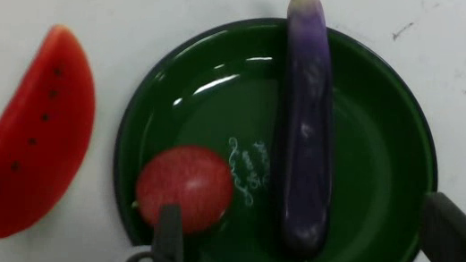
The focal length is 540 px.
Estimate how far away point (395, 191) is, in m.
0.379
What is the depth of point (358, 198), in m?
0.383
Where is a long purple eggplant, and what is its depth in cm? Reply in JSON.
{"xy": [303, 130], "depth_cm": 35.3}
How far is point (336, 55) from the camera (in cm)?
39.8
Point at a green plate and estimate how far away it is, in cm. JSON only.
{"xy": [207, 96], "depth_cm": 41.3}
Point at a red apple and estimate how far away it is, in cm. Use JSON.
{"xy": [188, 176], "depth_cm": 34.2}
